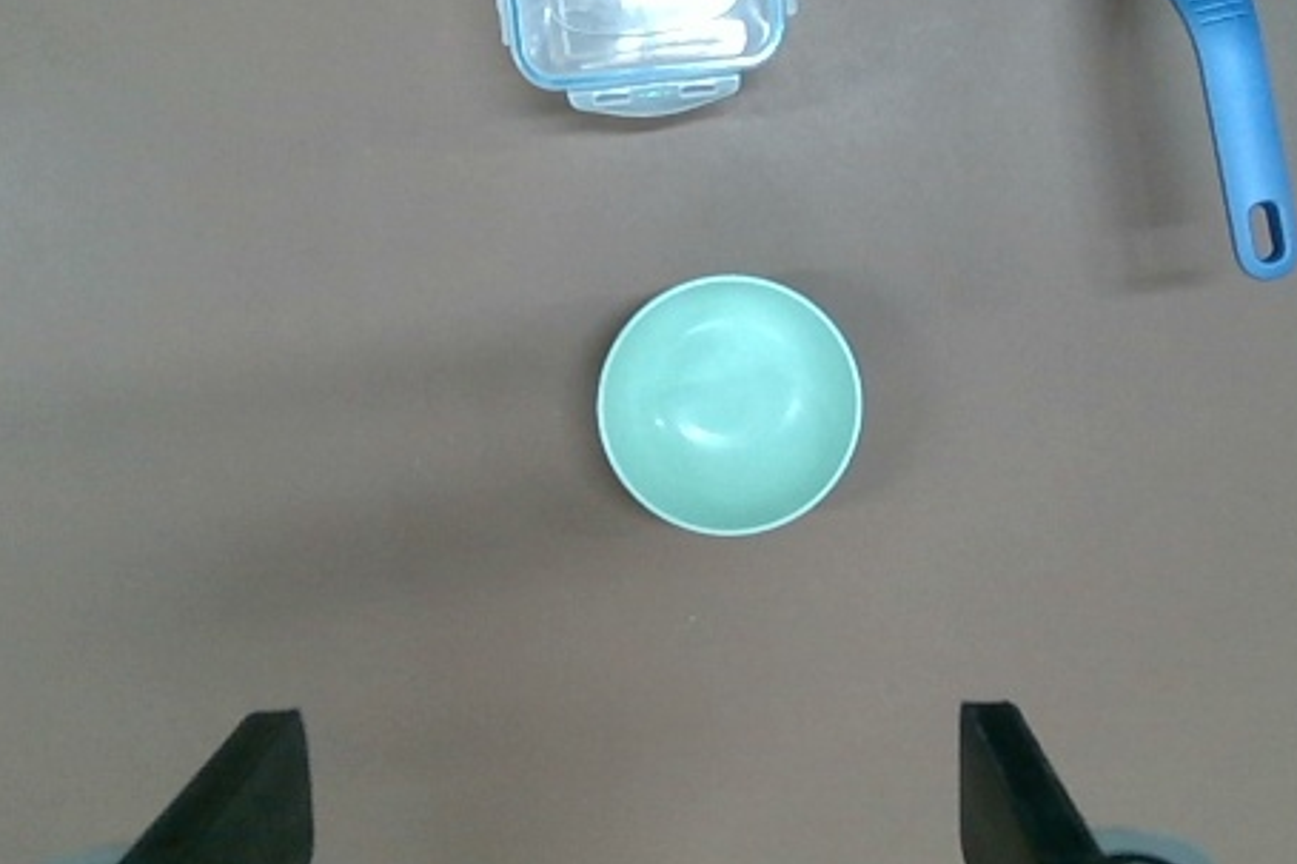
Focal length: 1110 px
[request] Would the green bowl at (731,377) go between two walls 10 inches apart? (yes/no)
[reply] Yes
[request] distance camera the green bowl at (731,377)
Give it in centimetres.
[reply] 60.6 centimetres
